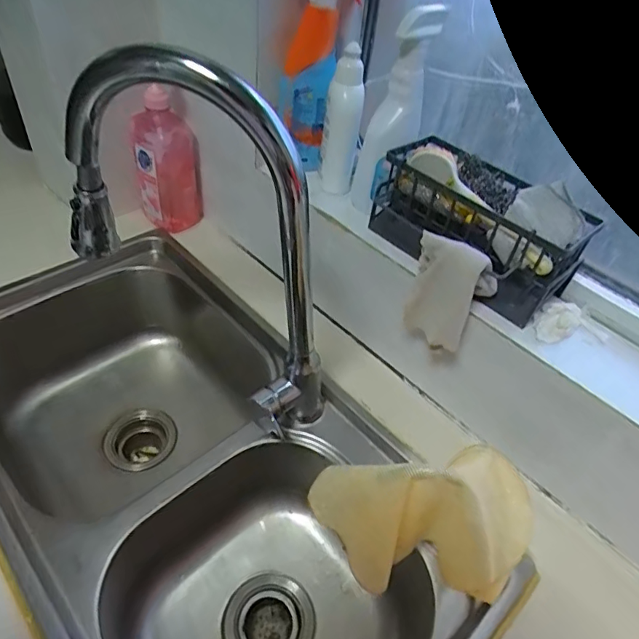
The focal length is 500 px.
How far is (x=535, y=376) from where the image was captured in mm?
575

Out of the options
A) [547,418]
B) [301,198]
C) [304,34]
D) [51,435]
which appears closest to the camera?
[301,198]

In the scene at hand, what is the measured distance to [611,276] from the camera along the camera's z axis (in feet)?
1.84

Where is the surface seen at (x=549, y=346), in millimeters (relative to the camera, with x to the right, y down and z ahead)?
(247, 28, 535)

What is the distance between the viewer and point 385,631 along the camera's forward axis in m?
0.59

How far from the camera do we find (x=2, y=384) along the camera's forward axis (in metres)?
0.79

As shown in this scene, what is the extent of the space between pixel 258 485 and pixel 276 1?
60.5 cm

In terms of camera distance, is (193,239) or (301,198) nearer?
(301,198)

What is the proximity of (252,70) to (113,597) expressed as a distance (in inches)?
25.96

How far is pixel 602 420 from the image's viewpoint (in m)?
0.56

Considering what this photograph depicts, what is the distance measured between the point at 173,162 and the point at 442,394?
554mm

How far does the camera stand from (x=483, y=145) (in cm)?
61.4

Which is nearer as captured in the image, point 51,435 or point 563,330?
point 563,330

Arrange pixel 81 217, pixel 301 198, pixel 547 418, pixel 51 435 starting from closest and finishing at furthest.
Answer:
pixel 301 198 → pixel 81 217 → pixel 547 418 → pixel 51 435

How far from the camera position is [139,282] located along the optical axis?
82.4 cm

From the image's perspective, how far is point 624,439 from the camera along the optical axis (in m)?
0.55

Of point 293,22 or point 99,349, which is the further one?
point 99,349

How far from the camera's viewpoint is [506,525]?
1.460ft

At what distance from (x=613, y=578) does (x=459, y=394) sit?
0.809 feet

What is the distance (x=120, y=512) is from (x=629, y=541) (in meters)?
0.56

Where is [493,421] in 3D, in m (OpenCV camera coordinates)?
(0.208, 0.123, 0.600)

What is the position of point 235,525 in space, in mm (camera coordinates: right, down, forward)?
(-110, 271, 656)

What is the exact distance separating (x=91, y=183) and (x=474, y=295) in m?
0.40
